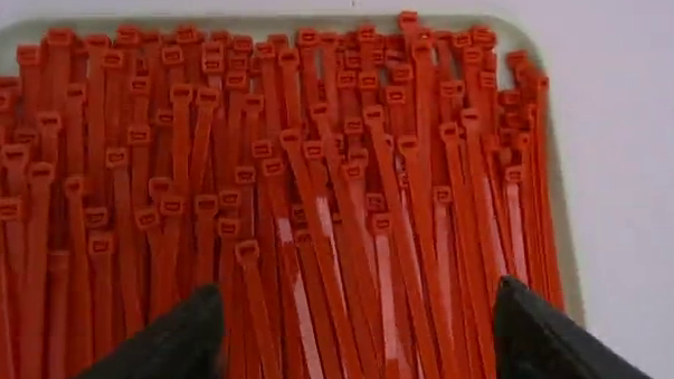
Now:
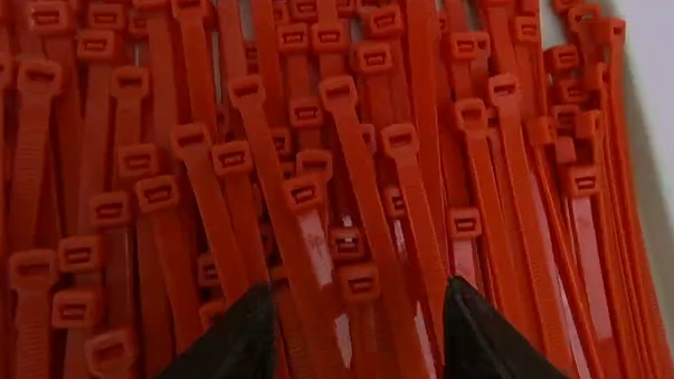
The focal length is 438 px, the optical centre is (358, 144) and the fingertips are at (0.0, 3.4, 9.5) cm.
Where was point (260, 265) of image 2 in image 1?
[327, 211]
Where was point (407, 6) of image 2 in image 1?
[416, 65]
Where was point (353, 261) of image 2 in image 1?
[378, 211]
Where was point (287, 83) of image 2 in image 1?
[341, 107]
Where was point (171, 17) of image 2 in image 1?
[277, 65]
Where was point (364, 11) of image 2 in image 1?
[390, 65]
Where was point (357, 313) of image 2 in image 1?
[379, 239]
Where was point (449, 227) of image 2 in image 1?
[433, 195]
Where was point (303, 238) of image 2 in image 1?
[351, 197]
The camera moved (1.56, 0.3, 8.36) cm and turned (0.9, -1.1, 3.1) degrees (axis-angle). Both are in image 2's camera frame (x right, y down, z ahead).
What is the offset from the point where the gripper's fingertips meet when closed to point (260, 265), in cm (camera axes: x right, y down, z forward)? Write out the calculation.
Same point in image 1: (327, 211)
Lens distortion: small
With the camera's turn undone = (327, 211) rotated by (-0.9, 1.1, -3.1) degrees = (339, 219)
Shift in x = 339 - 260 = 79 px
Pixels from centre = 339 - 358 = -19 px
Depth = (focal length × move right - pixels from centre × move ahead) / shift = (438 × 1.56 - (-19) × 8.36) / 79 = (683.28 - (-158.84)) / 79 = 842.12 / 79 = 10.7 cm
Right of the camera = (x - centre x) × depth / focal length = (260 - 358) × 10.7 / 438 = -2.4 cm
Down from the camera = (y - centre y) × depth / focal length = (265 - 144) × 10.7 / 438 = 3.0 cm
From the fingertips = (right, down, depth) - fingertips = (-2.4, 3.0, 10.7) - (0.0, 3.4, 9.5) = (-2.4, -0.4, 1.2) cm
Is that point where the fingertips would close? maybe
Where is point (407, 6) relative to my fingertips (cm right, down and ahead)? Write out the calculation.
Same point in image 1: (416, 65)
Lens distortion: small
With the camera's turn undone = (416, 65) rotated by (-0.9, 1.1, -3.1) degrees = (420, 69)
Shift in y = 69 - 6 = 63 px
Pixels from centre = 69 - 144 = -75 px
Depth = (focal length × move down - pixels from centre × move ahead) / shift = (438 × 0.3 - (-75) × 8.36) / 63 = (131.4 - (-627)) / 63 = 758.4 / 63 = 12.0 cm
Right of the camera = (x - centre x) × depth / focal length = (407 - 358) × 12.0 / 438 = 1.3 cm
Down from the camera = (y - centre y) × depth / focal length = (6 - 144) × 12.0 / 438 = -3.8 cm
From the fingertips = (right, down, depth) - fingertips = (1.3, -3.8, 12.0) - (0.0, 3.4, 9.5) = (1.3, -7.2, 2.5) cm
Is that point where the fingertips would close? no
